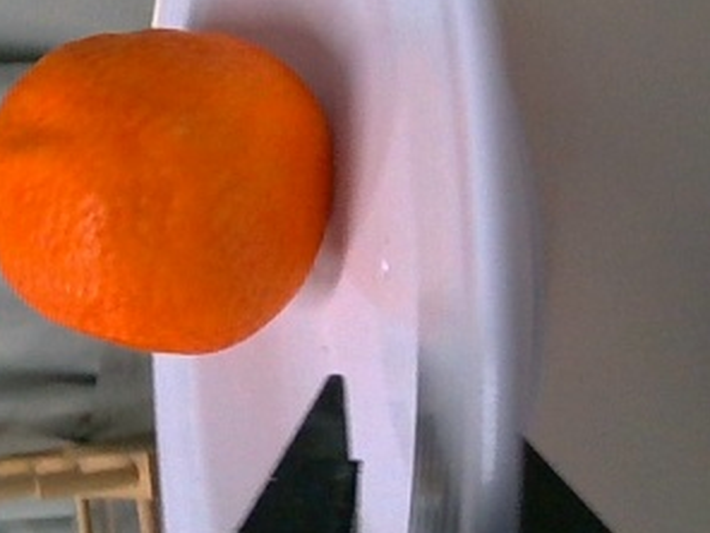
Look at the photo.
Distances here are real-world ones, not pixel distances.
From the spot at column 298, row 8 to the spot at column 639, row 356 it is 9.7cm.
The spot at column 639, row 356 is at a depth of 12.6cm.
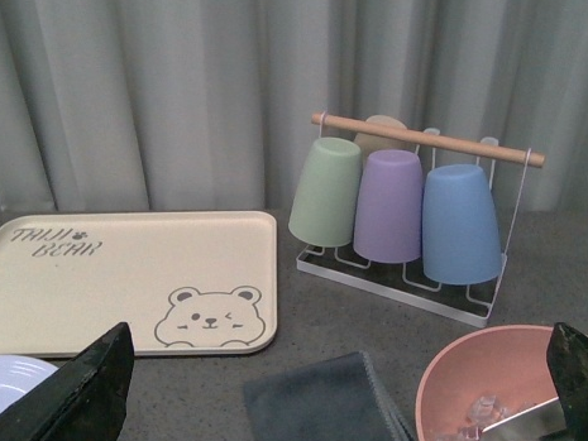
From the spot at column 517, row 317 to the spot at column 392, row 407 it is 21.5cm.
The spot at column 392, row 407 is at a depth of 43.1cm.
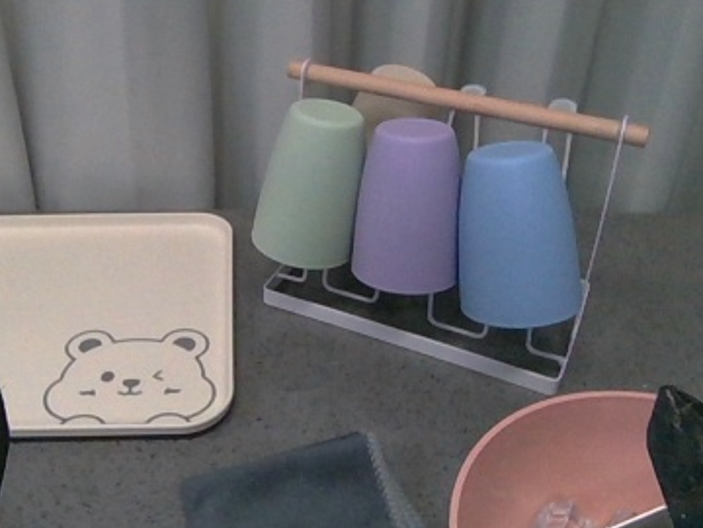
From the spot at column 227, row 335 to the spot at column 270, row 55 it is 26.3cm.
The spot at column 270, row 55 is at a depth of 69.0cm.
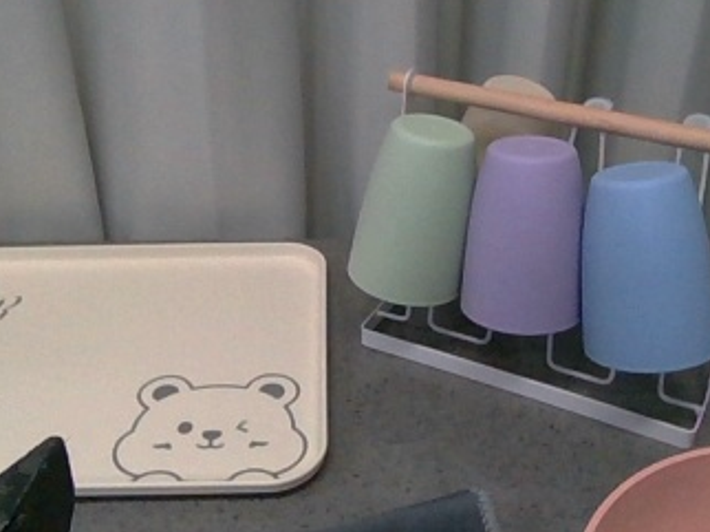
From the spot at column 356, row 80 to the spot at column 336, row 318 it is 19.6cm.
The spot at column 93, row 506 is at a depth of 49.9cm.
